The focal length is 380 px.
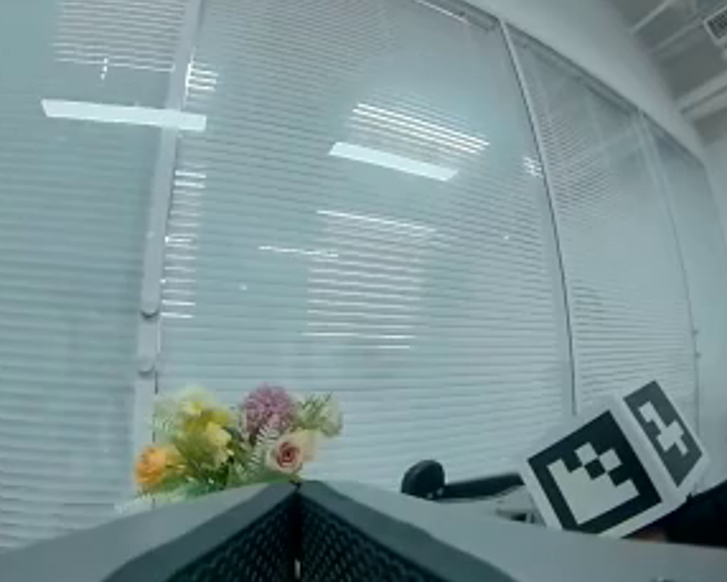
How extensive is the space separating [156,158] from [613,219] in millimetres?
1462

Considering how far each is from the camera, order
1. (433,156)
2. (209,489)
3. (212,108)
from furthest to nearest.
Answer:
(433,156) → (212,108) → (209,489)

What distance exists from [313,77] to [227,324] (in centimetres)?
61.4

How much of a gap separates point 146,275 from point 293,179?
353 millimetres

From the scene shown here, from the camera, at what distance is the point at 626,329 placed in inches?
48.08

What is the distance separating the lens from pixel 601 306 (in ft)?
3.819

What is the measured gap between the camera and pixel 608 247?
125.4 cm

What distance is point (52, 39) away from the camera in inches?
22.09

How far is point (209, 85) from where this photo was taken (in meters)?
0.714

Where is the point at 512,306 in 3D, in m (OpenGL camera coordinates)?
(0.378, -0.038, -0.970)

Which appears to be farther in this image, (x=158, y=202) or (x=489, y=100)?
(x=489, y=100)

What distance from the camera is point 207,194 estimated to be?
0.669 m

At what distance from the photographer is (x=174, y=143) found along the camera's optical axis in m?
0.648

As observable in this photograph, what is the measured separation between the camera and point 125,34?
0.640 metres

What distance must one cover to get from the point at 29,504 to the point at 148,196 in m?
0.580

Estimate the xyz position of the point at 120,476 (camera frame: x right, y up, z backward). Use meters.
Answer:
(-0.387, -0.309, -0.509)

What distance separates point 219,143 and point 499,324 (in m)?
0.757

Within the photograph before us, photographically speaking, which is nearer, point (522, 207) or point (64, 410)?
point (64, 410)

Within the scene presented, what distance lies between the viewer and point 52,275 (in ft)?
1.680

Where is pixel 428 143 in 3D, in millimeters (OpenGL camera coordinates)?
(170, 371, -951)

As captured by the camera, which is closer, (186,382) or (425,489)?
(425,489)

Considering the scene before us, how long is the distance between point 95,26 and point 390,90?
0.718 metres

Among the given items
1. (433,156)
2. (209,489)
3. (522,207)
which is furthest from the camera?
(522,207)
